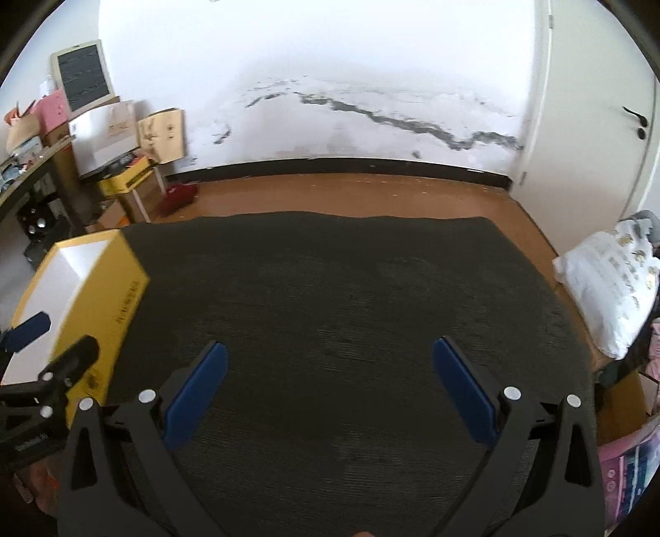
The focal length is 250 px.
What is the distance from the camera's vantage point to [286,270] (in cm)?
35.3

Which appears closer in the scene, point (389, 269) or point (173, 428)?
point (173, 428)

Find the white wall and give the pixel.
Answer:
[330,62]

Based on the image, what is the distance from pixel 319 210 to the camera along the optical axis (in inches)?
48.43

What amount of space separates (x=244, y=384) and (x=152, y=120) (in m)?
1.631

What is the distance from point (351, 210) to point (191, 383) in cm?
121.5

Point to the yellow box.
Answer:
(103,306)

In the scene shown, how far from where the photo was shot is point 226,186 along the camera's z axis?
1.463 meters

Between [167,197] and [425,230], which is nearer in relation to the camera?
[425,230]

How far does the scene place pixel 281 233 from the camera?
410 millimetres

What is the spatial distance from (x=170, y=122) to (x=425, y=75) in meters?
1.512

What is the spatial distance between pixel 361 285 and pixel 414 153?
1374 millimetres

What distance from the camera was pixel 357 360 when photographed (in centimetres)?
26.2

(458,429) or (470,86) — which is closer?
(458,429)

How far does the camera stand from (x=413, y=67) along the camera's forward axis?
100.4cm

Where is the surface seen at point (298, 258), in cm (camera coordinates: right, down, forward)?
(-4.8, -1.8, 36.9)

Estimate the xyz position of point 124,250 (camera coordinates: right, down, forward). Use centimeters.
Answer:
(-30.4, -3.0, 27.9)

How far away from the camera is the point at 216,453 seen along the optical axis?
185 mm

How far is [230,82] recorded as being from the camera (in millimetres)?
1068
